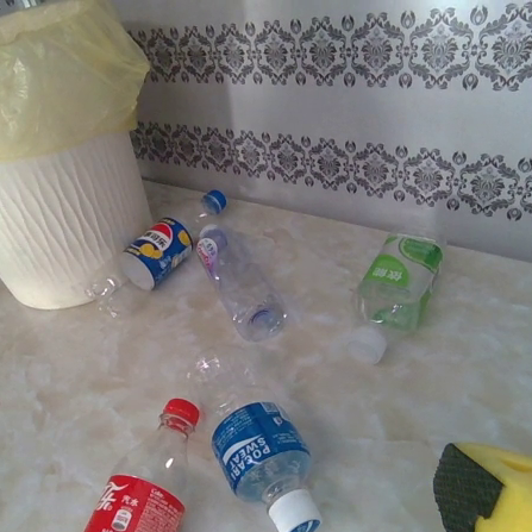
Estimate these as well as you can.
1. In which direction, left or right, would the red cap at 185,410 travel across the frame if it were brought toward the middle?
right
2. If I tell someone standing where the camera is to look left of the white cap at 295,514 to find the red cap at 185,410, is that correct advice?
yes
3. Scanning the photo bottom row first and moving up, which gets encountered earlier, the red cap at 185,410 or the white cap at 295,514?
the white cap
